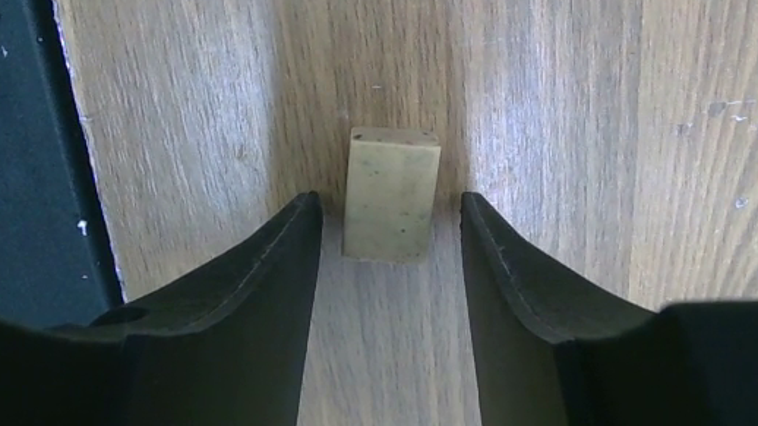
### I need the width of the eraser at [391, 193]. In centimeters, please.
2.1 centimeters

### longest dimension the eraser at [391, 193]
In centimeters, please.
3.3 centimeters

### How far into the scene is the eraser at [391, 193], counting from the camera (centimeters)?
14.0 centimeters

